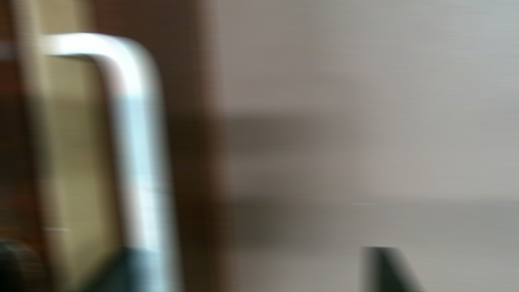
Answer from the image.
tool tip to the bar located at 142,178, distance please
About 64 mm.
